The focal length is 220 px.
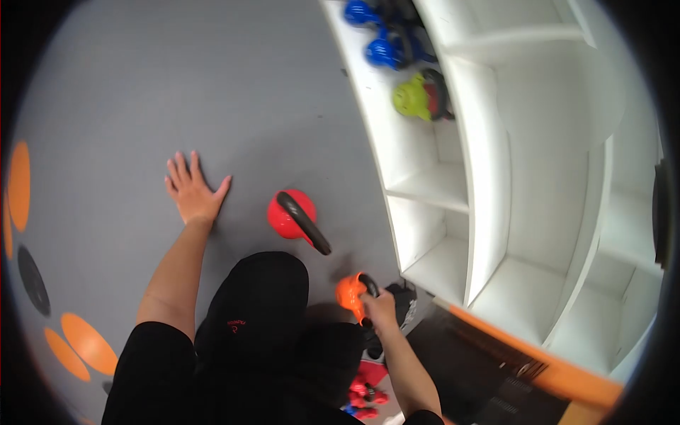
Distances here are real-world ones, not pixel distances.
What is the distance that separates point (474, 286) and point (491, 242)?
137 mm

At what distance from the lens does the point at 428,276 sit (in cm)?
75.9

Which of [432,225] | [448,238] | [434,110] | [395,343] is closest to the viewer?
[395,343]

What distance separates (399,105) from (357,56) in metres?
0.202

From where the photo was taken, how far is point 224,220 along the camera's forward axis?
47.4 centimetres

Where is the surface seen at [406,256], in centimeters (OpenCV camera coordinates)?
(26.8, 16.5, 80.0)

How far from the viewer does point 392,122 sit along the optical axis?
0.631 meters

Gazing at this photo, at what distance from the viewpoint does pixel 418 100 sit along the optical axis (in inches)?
21.94

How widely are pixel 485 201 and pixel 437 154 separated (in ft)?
1.395

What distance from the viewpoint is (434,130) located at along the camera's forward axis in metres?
0.746

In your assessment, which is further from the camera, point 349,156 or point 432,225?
point 432,225

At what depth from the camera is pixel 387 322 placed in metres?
0.424

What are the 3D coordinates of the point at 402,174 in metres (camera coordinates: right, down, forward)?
(0.218, -0.132, 0.698)

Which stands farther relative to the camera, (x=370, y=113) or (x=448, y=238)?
(x=448, y=238)

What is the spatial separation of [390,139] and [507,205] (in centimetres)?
45.7

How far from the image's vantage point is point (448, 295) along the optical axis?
0.649 metres

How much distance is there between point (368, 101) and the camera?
58.0cm

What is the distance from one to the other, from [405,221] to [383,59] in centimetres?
54.3

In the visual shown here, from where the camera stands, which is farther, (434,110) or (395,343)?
(434,110)

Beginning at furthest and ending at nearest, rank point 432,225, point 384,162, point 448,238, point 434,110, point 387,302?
point 448,238
point 432,225
point 384,162
point 434,110
point 387,302

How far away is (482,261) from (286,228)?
0.528 m

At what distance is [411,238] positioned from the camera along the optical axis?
0.778m

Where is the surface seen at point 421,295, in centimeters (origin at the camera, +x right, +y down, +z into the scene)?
(45.4, 43.9, 104.9)
